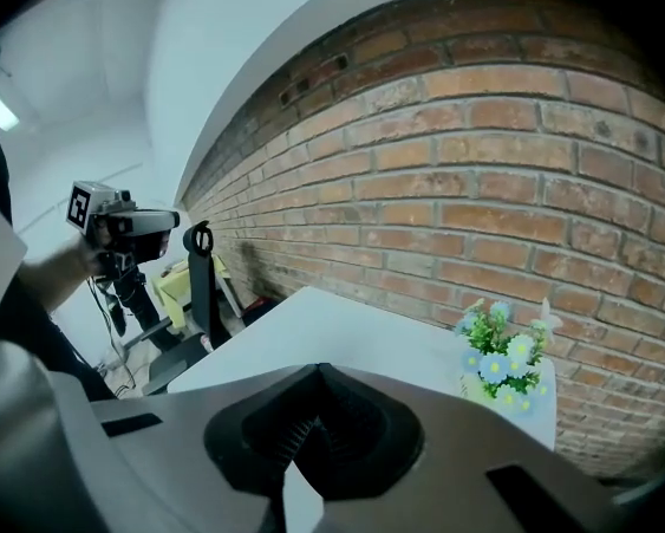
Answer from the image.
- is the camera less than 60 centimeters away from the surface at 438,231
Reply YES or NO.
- YES
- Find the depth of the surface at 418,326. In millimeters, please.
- 431 millimeters
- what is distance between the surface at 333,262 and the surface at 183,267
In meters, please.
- 1.597 meters
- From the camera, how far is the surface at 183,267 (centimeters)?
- 135.7 centimeters
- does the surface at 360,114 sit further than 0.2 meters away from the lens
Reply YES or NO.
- YES
